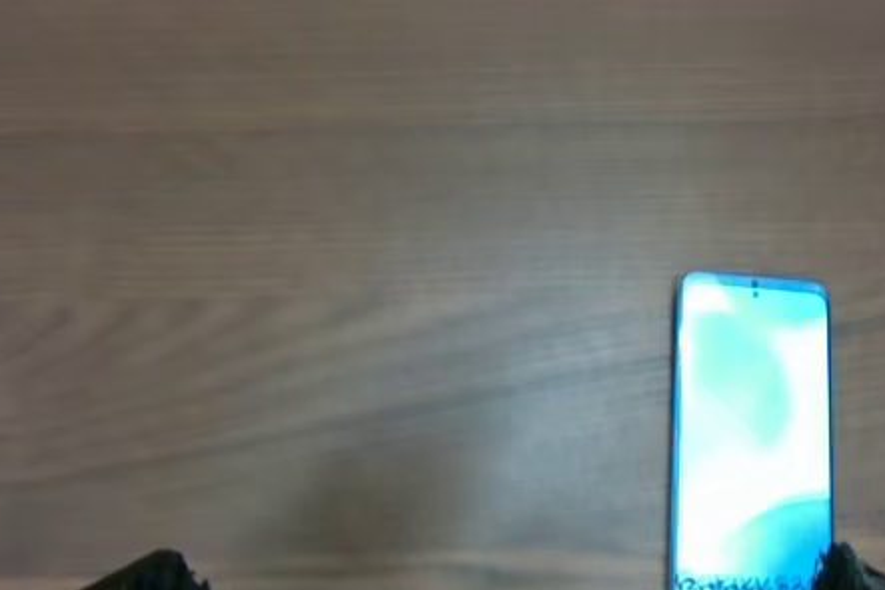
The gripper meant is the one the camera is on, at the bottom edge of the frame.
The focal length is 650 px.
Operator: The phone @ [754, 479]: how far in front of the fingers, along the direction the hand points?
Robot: 6.8 inches
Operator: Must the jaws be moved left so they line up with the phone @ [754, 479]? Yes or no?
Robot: no
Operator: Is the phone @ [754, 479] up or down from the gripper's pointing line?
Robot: down
